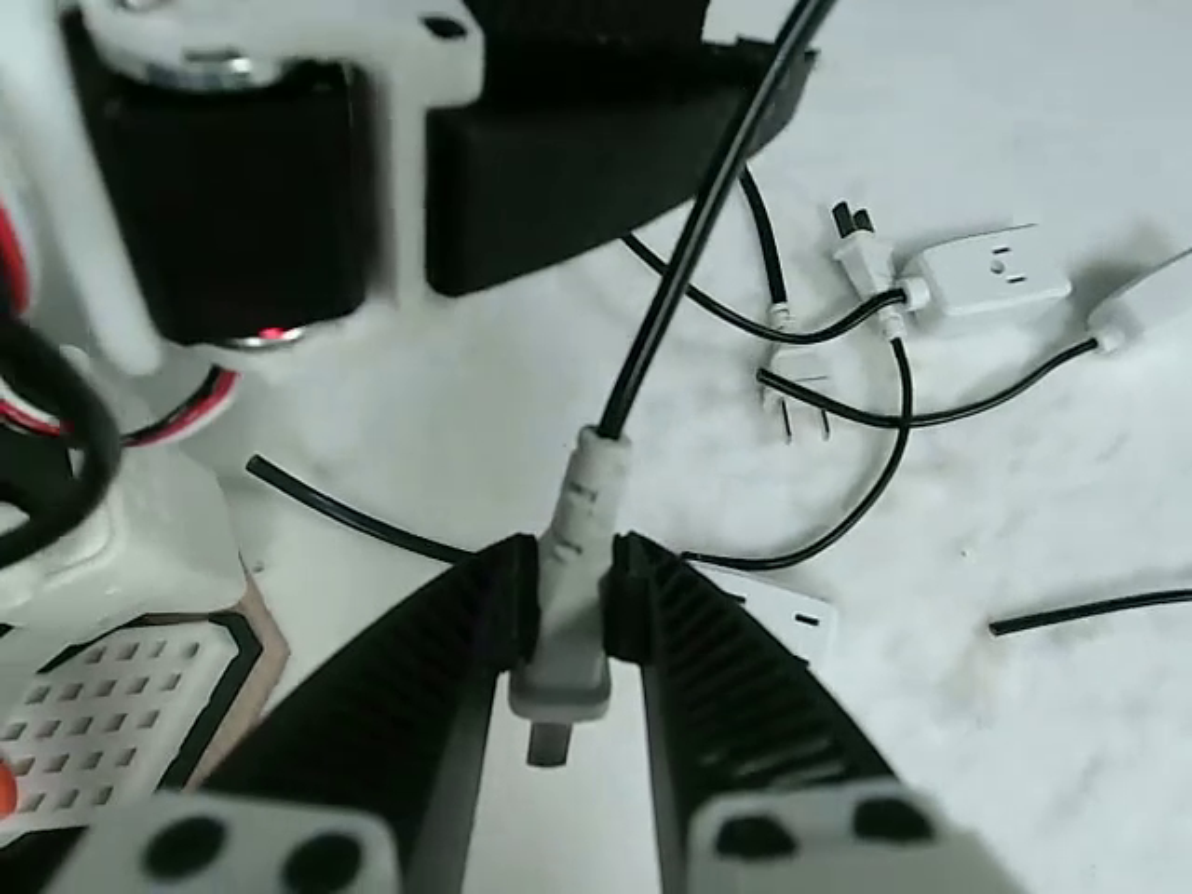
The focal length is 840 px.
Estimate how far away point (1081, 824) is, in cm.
24.5
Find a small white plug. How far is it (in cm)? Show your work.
Pixel: (975, 284)
Edge pixels: (910, 299), (1056, 264)
Size in pixels = sqrt((1056 - 910)**2 + (299 - 264)**2) = 150 px
Physical size ~ 5.0 cm
Depth = focal length * physical size / size in pixels = 840 * 5.0 / 150 = 28.0 cm
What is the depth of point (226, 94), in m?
0.077
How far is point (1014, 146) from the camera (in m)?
0.330
